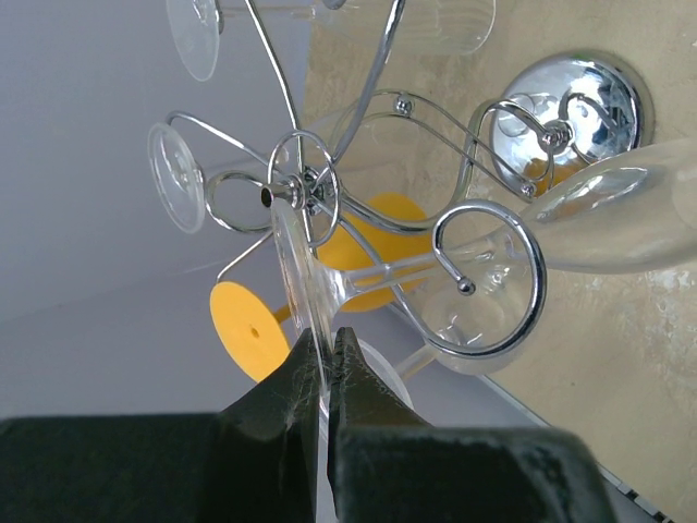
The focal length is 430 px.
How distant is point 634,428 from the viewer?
44.3cm

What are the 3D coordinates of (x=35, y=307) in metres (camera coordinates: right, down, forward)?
(-0.448, 0.060, 0.588)

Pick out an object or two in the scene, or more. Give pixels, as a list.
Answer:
- silver wine glass rack (296,194)
- clear wine glass (485,314)
- yellow glass (253,327)

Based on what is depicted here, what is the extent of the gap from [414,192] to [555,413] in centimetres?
32.8

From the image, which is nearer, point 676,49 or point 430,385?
point 676,49

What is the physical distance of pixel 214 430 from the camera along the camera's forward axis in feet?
0.112

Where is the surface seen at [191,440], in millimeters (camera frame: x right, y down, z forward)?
(-12, 13, 32)

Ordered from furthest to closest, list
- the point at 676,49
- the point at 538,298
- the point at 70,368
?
the point at 70,368
the point at 676,49
the point at 538,298

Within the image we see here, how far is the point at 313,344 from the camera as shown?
0.123 metres

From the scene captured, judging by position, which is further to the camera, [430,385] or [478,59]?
[430,385]

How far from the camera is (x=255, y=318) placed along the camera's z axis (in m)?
0.251

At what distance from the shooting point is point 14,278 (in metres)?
0.553

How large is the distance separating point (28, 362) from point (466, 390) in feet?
1.904

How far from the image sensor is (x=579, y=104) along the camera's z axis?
37.8cm

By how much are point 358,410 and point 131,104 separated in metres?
0.593

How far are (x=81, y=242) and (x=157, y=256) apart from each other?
0.114 m

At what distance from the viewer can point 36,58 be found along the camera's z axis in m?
0.458

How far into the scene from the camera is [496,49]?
43.6cm
